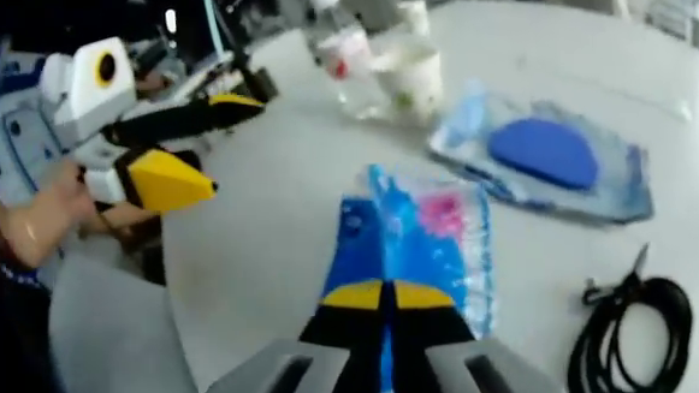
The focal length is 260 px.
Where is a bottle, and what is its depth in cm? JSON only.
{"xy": [338, 39], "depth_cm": 26.2}
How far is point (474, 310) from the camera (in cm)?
10.9
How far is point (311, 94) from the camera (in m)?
0.476
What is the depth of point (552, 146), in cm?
19.2
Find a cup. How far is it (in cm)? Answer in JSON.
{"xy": [408, 71], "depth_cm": 22.9}
